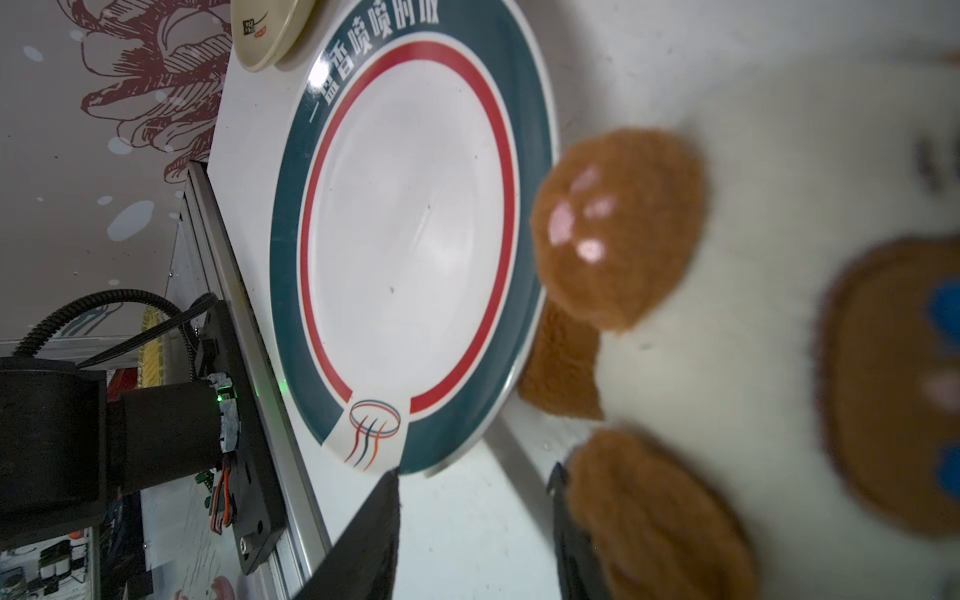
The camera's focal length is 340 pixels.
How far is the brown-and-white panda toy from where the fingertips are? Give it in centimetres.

8.4 centimetres

